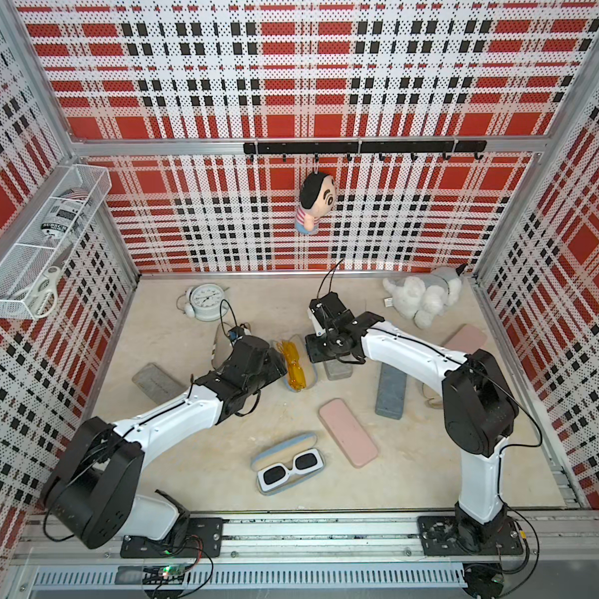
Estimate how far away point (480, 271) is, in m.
1.23
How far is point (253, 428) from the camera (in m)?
0.91
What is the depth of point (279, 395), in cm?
95.7
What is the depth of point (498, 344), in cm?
108.5
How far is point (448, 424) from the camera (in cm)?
54.6
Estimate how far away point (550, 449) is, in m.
0.89
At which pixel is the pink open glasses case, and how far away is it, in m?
(354, 441), 0.858 m
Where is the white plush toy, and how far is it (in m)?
(412, 298), 1.052 m
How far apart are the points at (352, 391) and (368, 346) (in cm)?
36.0
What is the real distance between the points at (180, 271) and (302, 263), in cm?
43.0
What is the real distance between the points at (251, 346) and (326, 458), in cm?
35.9
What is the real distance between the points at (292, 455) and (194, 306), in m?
0.52
